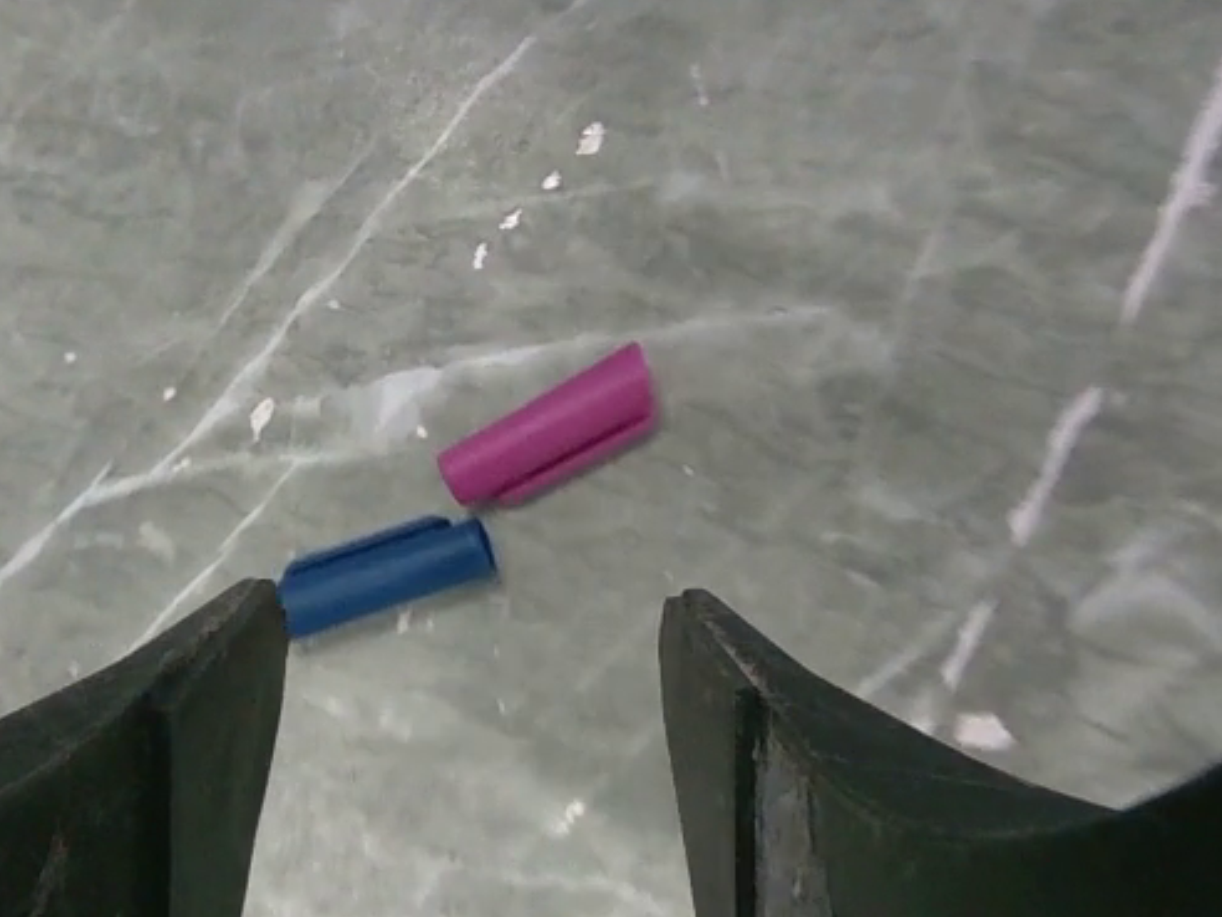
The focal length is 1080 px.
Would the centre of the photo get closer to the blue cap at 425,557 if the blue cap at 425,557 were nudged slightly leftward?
No

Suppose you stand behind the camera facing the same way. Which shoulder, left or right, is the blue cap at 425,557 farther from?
Right

